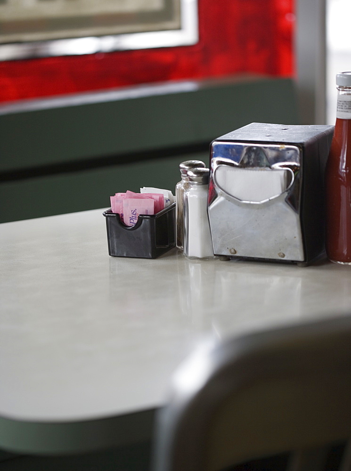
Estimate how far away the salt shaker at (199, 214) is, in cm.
149.1
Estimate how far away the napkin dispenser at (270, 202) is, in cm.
144.7
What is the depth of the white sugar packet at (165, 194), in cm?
154.8
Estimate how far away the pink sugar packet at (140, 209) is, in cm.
150.1
